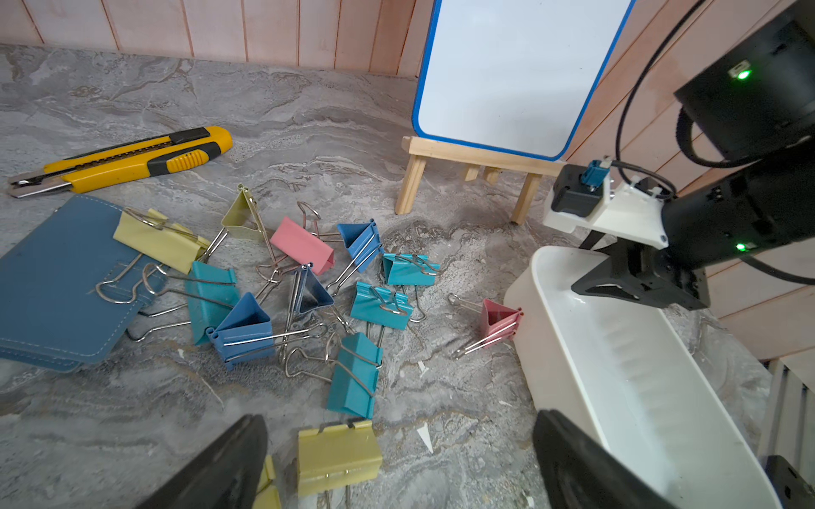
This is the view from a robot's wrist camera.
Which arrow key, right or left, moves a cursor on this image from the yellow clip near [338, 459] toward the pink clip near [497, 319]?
right
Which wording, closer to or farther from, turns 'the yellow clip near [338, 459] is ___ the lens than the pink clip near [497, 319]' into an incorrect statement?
farther from
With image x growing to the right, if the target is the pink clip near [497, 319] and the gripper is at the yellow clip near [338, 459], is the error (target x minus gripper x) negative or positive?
positive
